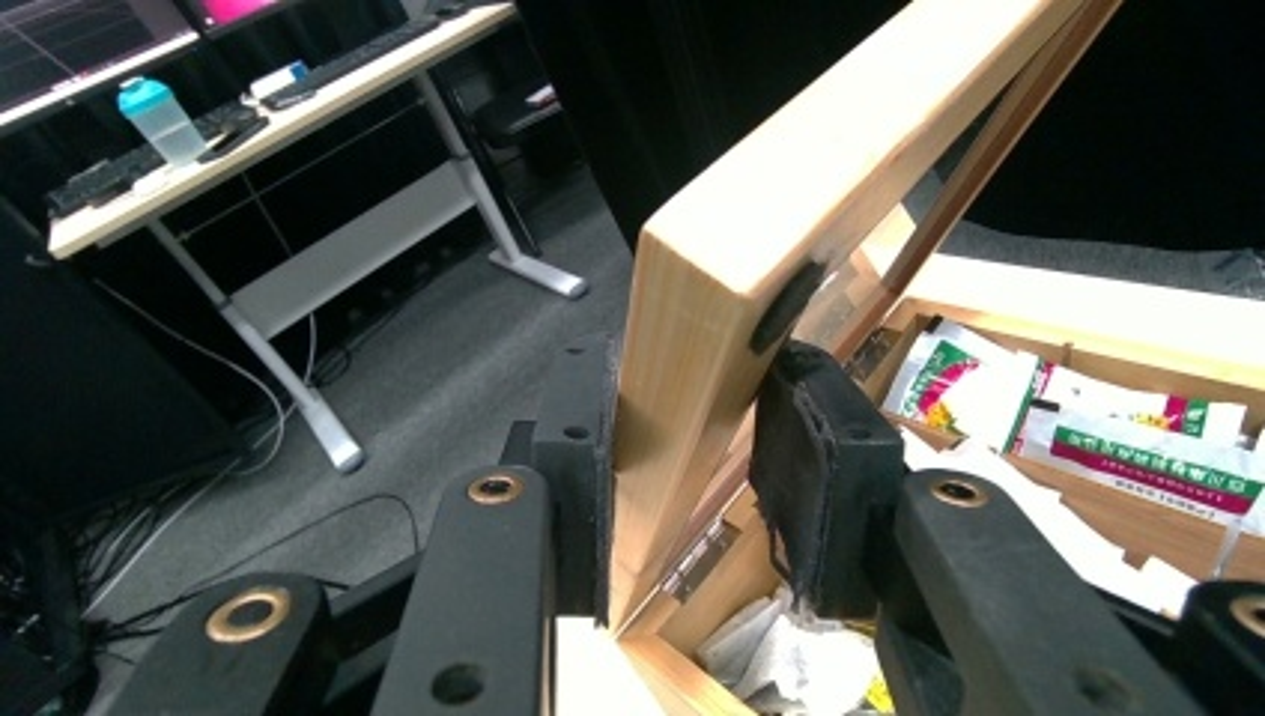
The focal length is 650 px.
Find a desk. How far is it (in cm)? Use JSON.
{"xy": [296, 126], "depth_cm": 121.8}
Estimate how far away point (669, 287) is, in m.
0.068
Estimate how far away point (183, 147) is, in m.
1.223
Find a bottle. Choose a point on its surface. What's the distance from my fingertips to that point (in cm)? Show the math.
Where the fingertips would meet: at (687, 401), depth ~ 11.4 cm
Bottle: at (153, 120), depth ~ 118.1 cm
Ahead = object depth - fingertip depth = 118.1 - 11.4 = 106.7 cm
Right of the fingertips ~ -89.1 cm
Down from the fingertips ~ -44.5 cm
Straight-line distance = sqrt(ahead**2 + right**2 + down**2) = sqrt(106.7**2 + (-89.1)**2 + (-44.5)**2) = 146.0 cm
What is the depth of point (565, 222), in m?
2.180
